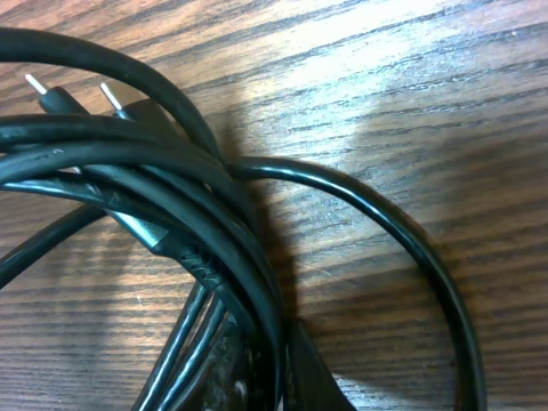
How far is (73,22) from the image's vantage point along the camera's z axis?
10.5 cm

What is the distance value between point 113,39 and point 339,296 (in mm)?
92

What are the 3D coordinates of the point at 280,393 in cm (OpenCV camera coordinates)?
(0.1, 4.2, 8.2)

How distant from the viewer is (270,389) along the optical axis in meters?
0.081

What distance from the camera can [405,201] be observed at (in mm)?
84

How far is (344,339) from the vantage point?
0.310 feet

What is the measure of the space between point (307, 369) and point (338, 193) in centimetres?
3.9

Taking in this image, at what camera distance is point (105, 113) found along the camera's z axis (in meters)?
0.107

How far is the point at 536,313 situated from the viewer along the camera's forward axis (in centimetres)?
7.9

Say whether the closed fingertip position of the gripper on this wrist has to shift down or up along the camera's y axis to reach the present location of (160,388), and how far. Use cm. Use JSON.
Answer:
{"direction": "down", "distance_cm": 1.9}

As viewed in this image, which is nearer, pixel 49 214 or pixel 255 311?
pixel 255 311

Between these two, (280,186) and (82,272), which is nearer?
(280,186)

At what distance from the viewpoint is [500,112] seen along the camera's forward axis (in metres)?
0.075

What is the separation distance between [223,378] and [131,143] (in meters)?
0.046

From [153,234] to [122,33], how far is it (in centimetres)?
5.9

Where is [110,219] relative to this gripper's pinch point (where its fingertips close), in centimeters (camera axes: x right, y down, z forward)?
(-5.1, -3.0, 1.7)

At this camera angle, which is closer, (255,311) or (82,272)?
(255,311)

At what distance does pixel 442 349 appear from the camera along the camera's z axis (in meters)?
0.087

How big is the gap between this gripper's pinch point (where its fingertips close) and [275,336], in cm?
1.3

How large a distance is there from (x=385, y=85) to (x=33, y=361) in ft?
0.494

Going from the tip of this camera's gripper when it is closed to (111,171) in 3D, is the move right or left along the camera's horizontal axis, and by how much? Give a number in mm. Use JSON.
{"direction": "left", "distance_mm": 33}

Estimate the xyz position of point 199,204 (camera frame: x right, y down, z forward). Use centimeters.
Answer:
(-1.6, 0.0, 7.9)

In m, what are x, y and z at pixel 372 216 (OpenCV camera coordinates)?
(0.023, 0.002, 0.085)

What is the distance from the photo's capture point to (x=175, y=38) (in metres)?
0.096
